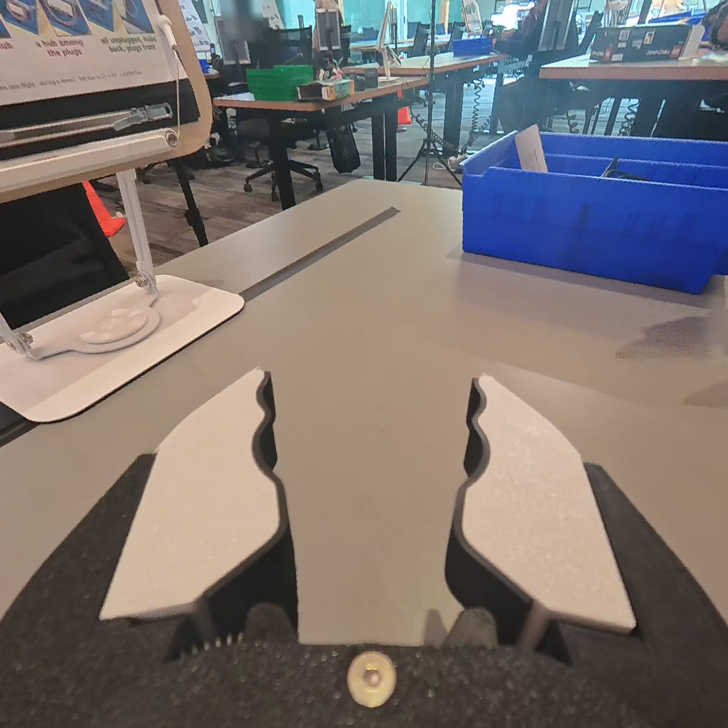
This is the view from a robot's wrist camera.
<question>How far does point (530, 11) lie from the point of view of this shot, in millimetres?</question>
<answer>3369 mm</answer>
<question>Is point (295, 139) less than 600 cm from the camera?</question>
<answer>yes</answer>
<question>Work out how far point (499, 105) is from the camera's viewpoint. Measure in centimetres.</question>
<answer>403.7 cm</answer>
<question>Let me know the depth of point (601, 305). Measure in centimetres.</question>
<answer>41.4 cm</answer>
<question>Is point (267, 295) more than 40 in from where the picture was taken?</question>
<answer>no</answer>
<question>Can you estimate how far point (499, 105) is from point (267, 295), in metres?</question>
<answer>4.496 m</answer>
